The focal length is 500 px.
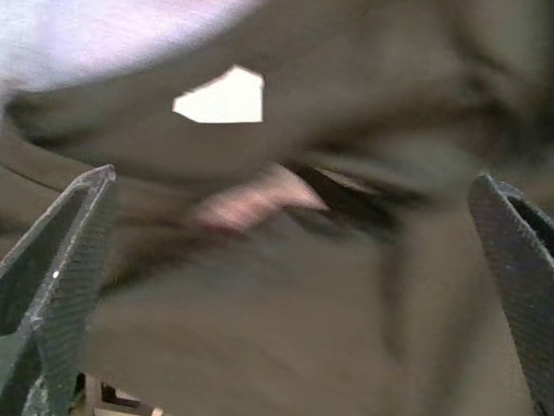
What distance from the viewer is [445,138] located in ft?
0.69

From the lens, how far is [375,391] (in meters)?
0.24

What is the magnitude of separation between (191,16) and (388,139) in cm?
9.7

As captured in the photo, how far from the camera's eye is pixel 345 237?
0.22 meters

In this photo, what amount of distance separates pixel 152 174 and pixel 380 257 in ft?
0.35

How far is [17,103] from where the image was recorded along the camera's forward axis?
0.21 m

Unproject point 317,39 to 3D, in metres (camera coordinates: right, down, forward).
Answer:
(0.016, -0.069, 0.201)

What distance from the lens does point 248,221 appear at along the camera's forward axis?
22.5 centimetres

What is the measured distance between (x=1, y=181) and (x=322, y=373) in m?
0.17

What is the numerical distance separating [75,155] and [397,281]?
153mm

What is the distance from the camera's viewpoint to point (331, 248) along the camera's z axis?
21.7 cm

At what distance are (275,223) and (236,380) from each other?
0.273ft

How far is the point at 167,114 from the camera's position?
21.3cm

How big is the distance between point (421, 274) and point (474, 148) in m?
0.06

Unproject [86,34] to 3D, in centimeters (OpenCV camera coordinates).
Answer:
(-8.2, -7.5, 20.7)

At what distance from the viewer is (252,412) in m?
0.25

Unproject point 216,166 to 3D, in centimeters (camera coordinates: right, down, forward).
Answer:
(-2.7, -1.8, 21.6)

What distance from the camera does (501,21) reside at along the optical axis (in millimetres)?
195
